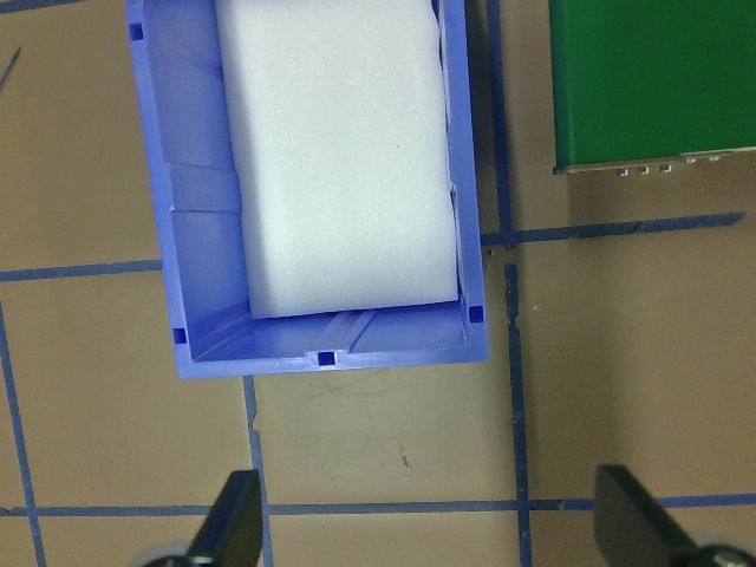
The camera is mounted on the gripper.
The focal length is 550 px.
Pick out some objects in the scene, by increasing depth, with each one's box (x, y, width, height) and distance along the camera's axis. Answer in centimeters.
- green box: [550, 0, 206, 172]; 36.0 cm
- blue plastic bin: [128, 0, 360, 378]; 36.7 cm
- white foam sheet: [216, 0, 241, 318]; 42.8 cm

